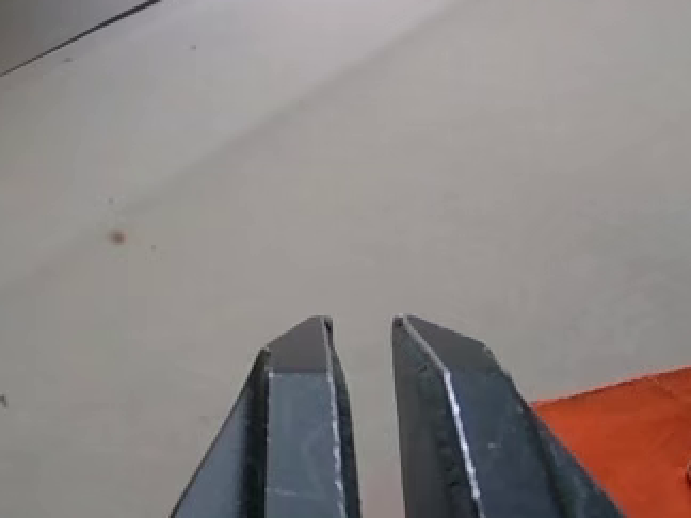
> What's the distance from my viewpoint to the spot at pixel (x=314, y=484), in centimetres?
6.7 centimeters
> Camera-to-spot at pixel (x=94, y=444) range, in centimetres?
15.4 centimeters
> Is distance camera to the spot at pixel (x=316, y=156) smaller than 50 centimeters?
yes
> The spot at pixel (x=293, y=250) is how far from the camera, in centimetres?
19.5 centimeters
